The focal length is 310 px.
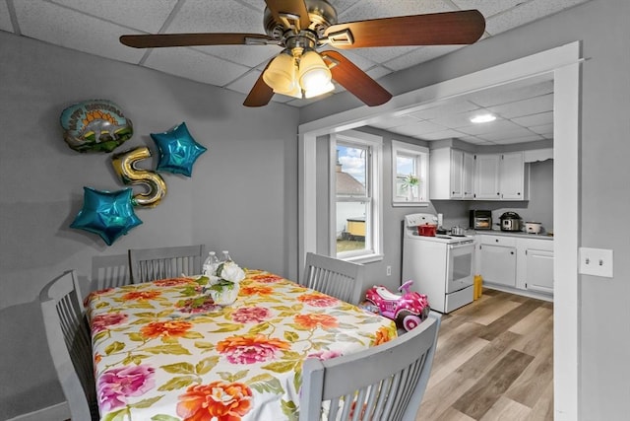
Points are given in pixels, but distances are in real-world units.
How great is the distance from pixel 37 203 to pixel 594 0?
3.22 metres

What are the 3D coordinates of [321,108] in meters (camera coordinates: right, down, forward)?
(0.06, -0.98, 3.01)

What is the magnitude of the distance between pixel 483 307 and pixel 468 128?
223cm

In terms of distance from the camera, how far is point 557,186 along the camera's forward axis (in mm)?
1550

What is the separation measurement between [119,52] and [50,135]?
2.27 ft

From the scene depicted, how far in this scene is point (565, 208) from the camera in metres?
1.52

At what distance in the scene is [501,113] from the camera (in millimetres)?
3166

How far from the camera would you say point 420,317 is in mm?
3146

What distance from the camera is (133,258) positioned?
2072 millimetres

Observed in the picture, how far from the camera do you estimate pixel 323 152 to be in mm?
3385

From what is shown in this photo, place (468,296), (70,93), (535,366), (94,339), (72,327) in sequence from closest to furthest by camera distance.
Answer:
(94,339) → (72,327) → (70,93) → (535,366) → (468,296)

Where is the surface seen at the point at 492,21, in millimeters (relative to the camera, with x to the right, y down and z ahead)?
(945, -1005, 1665)

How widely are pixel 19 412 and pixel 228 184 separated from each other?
1.98 meters

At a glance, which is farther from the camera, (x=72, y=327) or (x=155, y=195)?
(x=155, y=195)

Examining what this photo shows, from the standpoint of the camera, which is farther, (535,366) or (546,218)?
(546,218)

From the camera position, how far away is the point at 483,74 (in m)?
1.84

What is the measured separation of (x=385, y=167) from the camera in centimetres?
400

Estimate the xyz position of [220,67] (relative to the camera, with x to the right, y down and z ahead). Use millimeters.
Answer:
(-690, -1048, 2299)

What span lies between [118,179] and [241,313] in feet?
4.90

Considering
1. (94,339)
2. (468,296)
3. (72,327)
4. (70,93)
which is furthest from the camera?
(468,296)

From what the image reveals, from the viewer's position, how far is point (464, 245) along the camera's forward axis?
3.92 metres

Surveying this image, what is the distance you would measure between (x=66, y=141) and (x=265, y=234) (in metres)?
1.63

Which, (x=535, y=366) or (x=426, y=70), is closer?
(x=426, y=70)
